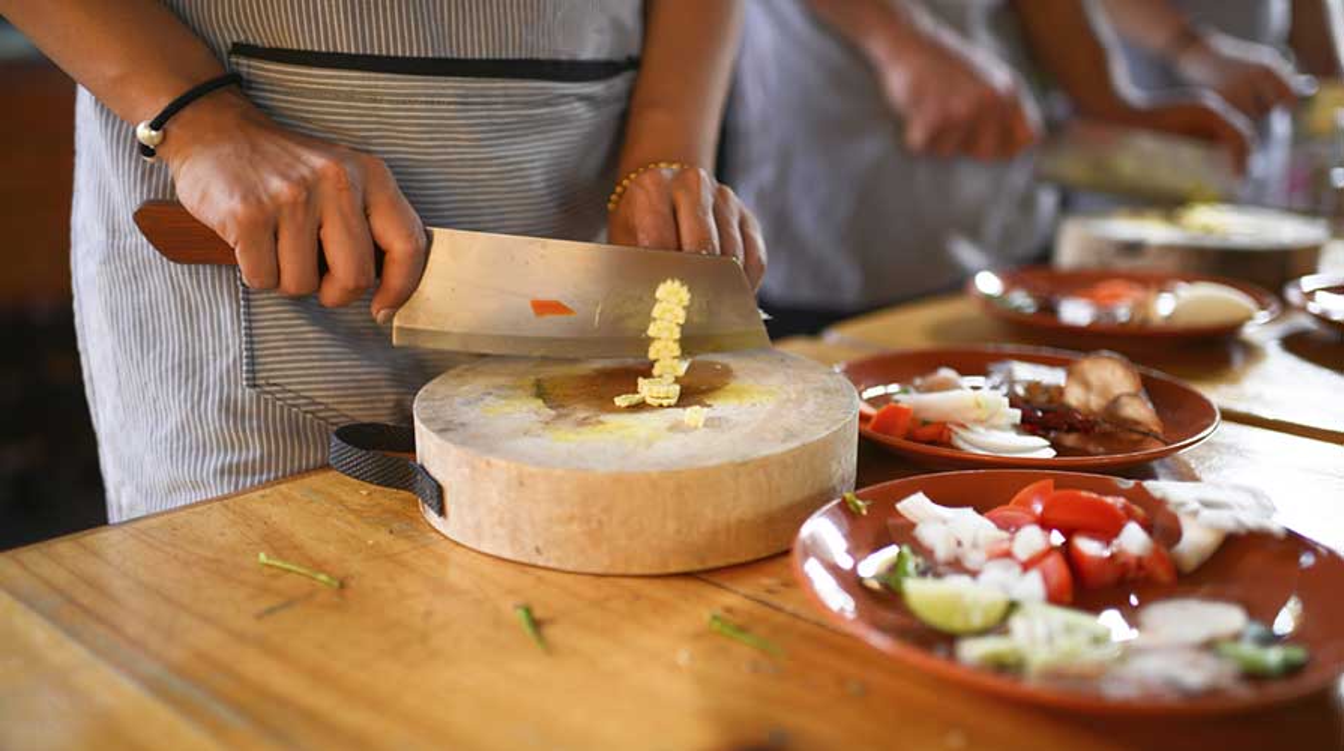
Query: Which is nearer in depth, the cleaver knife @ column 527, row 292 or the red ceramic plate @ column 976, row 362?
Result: The cleaver knife
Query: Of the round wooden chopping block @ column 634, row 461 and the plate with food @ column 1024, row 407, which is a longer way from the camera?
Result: The plate with food
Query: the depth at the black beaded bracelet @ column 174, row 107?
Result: 0.988 metres
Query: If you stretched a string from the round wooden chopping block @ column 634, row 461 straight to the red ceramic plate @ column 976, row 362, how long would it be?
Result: 0.376 metres
